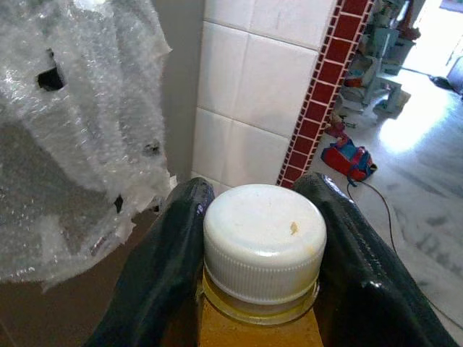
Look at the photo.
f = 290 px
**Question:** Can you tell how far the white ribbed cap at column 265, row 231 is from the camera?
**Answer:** 6.4 cm

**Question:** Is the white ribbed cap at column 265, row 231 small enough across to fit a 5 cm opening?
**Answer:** Yes

